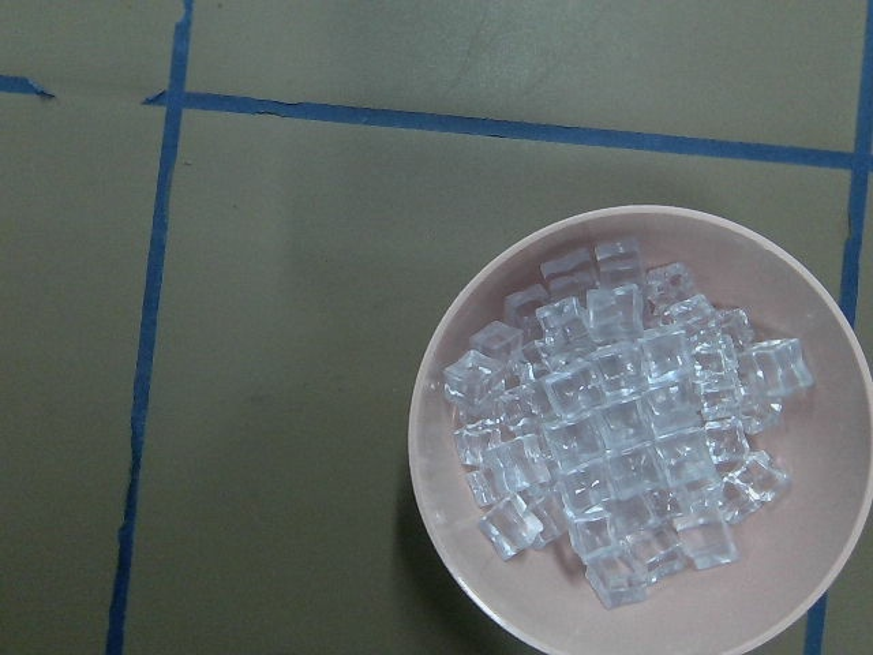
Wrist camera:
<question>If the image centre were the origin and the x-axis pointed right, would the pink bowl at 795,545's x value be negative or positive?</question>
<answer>positive</answer>
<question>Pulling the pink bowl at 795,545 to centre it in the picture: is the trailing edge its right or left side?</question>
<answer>right</answer>
